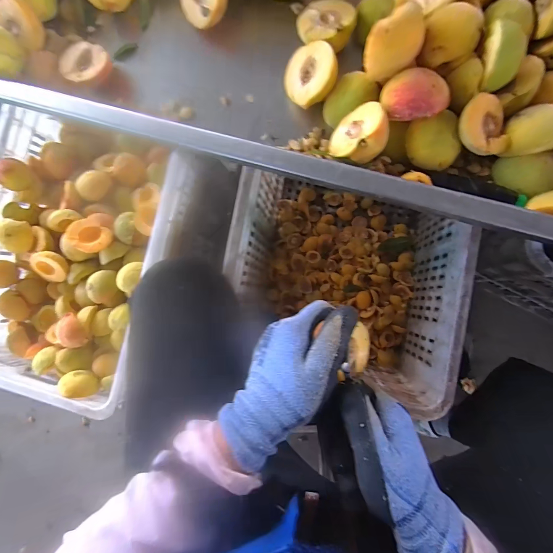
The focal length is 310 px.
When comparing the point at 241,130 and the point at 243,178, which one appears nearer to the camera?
the point at 241,130

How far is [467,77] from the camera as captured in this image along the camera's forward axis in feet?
0.957

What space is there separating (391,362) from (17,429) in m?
0.995

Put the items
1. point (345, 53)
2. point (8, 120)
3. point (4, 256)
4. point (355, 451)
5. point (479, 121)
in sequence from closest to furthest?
1. point (355, 451)
2. point (479, 121)
3. point (345, 53)
4. point (8, 120)
5. point (4, 256)

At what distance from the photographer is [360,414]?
0.760 ft

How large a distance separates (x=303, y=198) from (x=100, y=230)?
17.68 inches

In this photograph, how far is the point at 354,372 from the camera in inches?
10.63

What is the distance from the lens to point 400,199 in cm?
29.8

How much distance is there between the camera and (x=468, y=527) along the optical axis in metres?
0.233

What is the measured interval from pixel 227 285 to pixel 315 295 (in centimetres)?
26.8

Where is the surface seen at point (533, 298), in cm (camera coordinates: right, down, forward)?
(54.0, 4.6, 64.8)

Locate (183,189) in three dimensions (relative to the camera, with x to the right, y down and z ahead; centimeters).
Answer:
(-16.9, -15.8, 55.8)

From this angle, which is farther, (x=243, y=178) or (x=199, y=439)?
(x=243, y=178)

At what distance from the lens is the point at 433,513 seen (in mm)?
223

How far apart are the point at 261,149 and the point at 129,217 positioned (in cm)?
35.7

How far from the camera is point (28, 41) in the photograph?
379 mm

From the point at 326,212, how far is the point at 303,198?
0.066 m

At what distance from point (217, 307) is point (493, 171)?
1.284 ft

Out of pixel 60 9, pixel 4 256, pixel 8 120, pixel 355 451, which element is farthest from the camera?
pixel 4 256

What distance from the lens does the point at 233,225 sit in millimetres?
495

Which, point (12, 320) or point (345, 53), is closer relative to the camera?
point (345, 53)

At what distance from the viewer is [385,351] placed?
0.656 metres

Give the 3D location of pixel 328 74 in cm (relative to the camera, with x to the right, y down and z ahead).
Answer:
(5.4, -20.7, 31.7)
